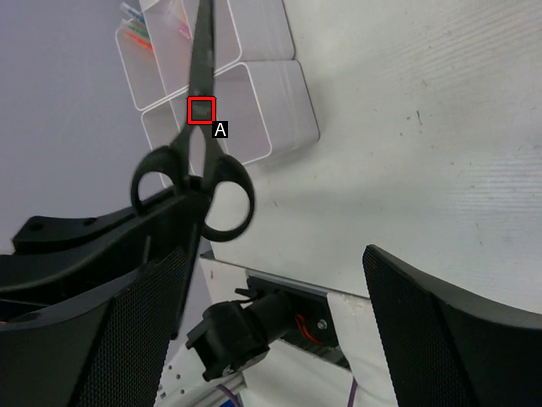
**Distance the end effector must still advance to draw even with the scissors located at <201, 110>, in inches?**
2.1 inches

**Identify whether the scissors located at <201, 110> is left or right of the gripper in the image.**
left

